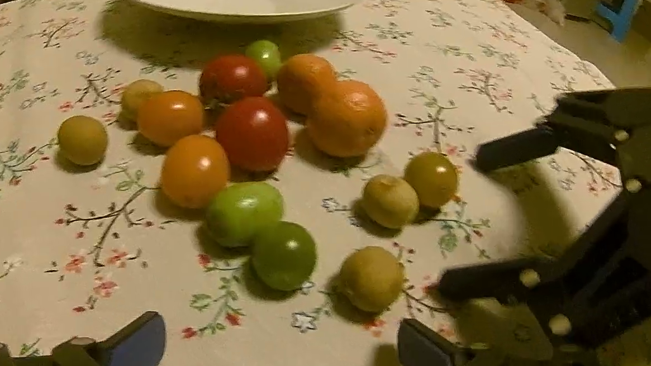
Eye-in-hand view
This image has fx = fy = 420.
Prompt: Find the true width of the orange. Give it in metres. Just the number.
Response: 0.040

Prompt: Camera distance of the fruits in metres? Just the number.
Response: 0.199

Prompt: Looking at this photo, what's the depth of the orange in metres? Just the number.
Response: 0.202

